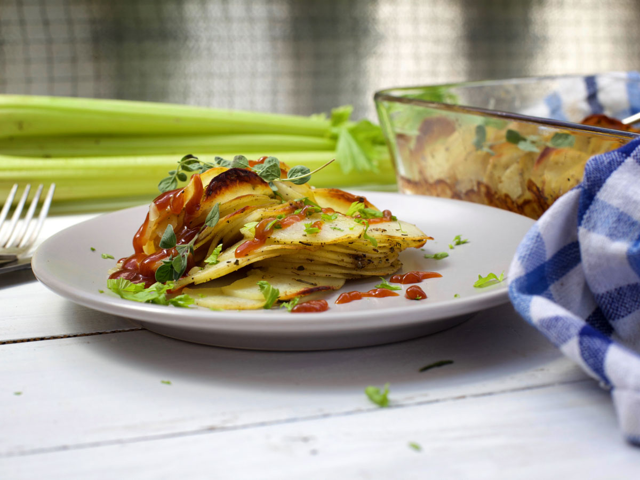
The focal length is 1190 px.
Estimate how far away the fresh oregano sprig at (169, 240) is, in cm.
59.1
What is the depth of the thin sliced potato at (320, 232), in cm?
57.1
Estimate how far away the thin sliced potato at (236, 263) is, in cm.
55.9
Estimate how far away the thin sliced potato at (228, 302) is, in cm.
51.6
